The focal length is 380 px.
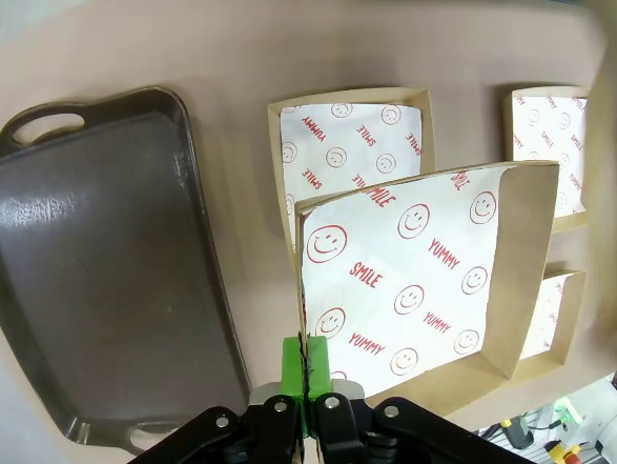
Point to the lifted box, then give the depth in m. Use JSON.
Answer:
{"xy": [424, 288], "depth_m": 0.167}

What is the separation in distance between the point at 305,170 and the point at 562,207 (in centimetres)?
28.5

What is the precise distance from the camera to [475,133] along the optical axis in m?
0.33

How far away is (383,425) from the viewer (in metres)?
0.09

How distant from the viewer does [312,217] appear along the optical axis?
0.13m

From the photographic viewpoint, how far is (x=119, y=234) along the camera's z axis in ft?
1.08

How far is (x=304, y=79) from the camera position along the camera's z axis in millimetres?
304

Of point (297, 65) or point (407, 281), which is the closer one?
point (407, 281)

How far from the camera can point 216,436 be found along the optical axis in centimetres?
8.3

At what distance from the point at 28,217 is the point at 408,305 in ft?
1.20

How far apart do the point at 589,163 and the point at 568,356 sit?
0.28m

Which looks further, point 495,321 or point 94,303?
point 94,303

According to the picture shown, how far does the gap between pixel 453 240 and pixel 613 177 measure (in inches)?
14.55

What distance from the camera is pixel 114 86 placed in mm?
291

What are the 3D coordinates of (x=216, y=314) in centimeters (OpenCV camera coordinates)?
(-9.1, 8.0, 36.2)

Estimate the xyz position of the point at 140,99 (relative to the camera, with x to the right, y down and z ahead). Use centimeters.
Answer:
(-13.8, -10.9, 27.9)

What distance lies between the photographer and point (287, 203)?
0.33 metres

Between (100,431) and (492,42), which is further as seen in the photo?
(100,431)
